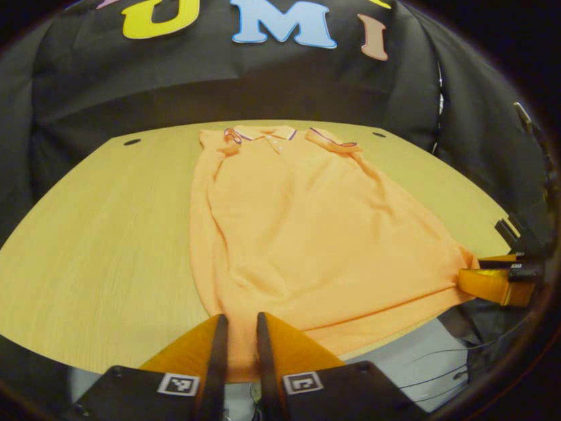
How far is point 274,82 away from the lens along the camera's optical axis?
644mm

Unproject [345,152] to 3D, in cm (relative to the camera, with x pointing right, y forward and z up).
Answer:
(14.8, 45.2, 14.5)

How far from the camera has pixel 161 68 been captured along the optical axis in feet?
1.68

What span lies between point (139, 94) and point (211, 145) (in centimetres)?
47.9

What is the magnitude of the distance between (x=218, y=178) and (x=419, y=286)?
31.8cm

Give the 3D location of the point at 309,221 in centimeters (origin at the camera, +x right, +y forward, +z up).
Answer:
(3.4, 25.0, -1.4)

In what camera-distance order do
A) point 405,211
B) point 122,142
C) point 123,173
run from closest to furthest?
point 405,211
point 123,173
point 122,142

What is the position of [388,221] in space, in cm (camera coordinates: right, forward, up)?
(14.4, 25.9, -1.4)

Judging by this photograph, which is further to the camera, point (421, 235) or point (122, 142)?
point (122, 142)

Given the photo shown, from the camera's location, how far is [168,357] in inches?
2.74

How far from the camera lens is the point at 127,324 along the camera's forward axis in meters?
0.12

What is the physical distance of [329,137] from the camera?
0.50 metres

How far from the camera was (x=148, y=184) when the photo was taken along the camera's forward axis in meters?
0.30

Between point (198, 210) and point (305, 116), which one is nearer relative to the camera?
point (198, 210)

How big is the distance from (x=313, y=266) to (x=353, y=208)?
0.411 ft

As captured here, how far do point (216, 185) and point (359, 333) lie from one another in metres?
0.28

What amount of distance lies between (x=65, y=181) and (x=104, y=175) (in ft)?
0.42

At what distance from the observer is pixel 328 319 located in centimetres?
14.7

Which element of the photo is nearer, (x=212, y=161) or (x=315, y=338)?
(x=315, y=338)

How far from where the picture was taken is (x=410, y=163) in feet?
1.64

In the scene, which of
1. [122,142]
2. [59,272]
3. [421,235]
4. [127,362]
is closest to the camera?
[127,362]

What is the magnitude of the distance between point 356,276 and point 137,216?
0.880ft

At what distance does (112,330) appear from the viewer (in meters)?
0.11
